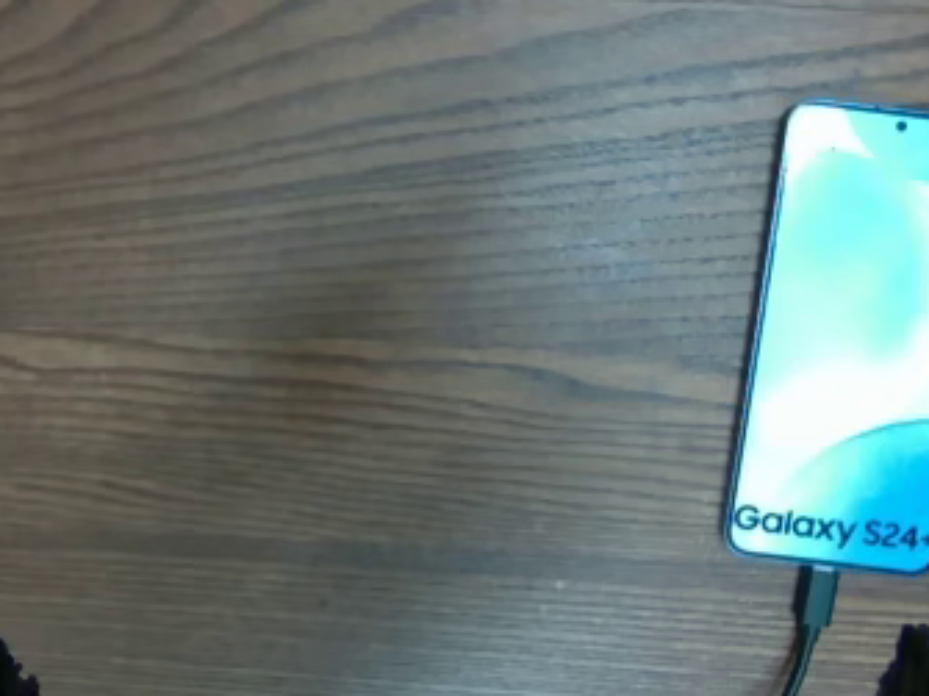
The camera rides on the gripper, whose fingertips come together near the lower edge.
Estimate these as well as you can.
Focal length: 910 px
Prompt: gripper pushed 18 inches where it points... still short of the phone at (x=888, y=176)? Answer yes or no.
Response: no

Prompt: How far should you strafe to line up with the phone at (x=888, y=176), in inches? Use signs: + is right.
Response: 5.7

